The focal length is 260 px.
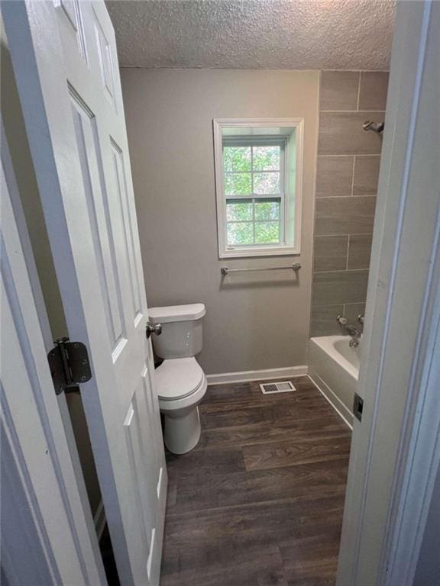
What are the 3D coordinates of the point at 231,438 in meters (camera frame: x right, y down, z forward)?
(0.08, 0.96, 1.74)

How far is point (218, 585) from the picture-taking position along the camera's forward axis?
104cm

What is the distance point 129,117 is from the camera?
1.81 meters

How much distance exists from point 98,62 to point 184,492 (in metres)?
1.84

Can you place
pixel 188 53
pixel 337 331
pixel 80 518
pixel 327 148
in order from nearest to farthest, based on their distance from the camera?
pixel 80 518 → pixel 188 53 → pixel 327 148 → pixel 337 331

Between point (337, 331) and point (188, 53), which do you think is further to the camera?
point (337, 331)

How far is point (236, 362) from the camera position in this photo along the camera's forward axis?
233 centimetres

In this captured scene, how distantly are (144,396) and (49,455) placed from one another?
23.3 inches

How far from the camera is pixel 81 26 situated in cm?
61

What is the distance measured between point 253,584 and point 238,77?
2.77 metres

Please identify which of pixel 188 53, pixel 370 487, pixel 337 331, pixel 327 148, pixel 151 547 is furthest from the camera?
pixel 337 331

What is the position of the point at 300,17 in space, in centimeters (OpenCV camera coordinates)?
(43, -148, 142)

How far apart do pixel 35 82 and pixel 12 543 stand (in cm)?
68

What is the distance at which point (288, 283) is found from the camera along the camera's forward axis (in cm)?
223

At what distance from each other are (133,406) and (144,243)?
1.43 m

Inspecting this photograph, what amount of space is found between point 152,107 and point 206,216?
81 centimetres

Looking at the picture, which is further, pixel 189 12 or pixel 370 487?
pixel 189 12

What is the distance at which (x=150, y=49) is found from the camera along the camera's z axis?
159 cm

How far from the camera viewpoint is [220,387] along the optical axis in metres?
2.29

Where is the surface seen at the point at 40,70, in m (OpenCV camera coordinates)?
(-0.27, -0.33, 0.40)

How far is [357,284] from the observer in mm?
2271

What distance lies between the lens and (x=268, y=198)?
2242mm

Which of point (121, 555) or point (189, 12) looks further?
point (189, 12)
